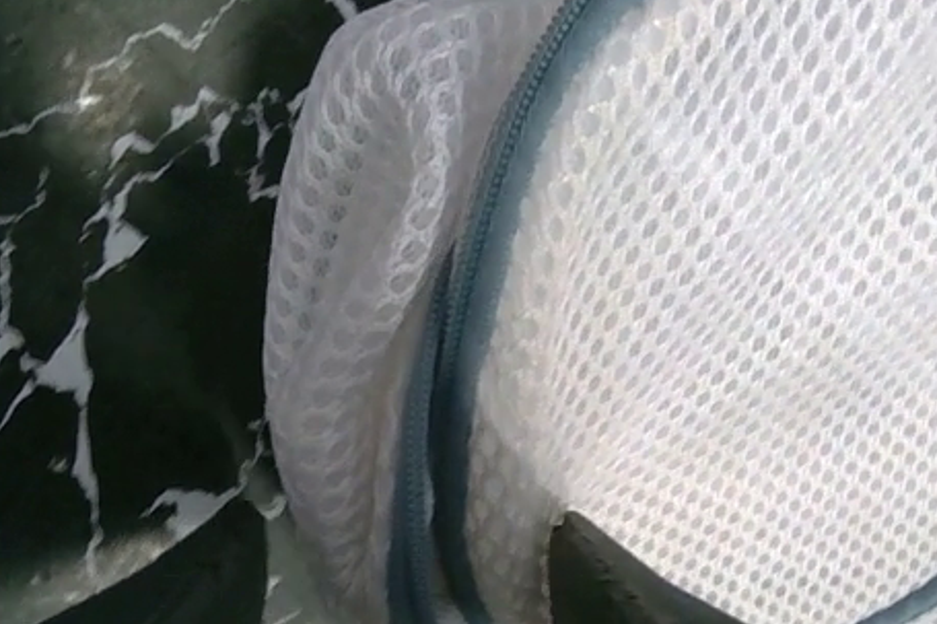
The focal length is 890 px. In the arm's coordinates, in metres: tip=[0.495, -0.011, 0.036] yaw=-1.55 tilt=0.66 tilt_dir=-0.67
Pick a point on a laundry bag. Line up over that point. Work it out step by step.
Laundry bag: at (765, 204)
Where the gripper would land: (404, 524)
Gap right in the picture ≈ 0.046 m
Gap up in the picture ≈ 0.053 m
Picture right, in the arm's axes = (cos(yaw), sin(yaw)) = (cos(-1.55), sin(-1.55)) = (0.021, -1.000)
Picture up, in the arm's axes = (-sin(yaw), cos(yaw)) = (1.000, 0.021)
Move = gap right × picture right + gap up × picture up = 0.046 × (0.021, -1.000) + 0.053 × (1.000, 0.021) = (0.054, -0.045) m
Goal = tip + move = (0.495, -0.011) + (0.054, -0.045) = (0.549, -0.056) m
Length of the move = √(0.054² + (-0.045)²) = 0.070 m
Lined up to begin with (within 0.02 m)? 0.070 ≥ 0.02, so no
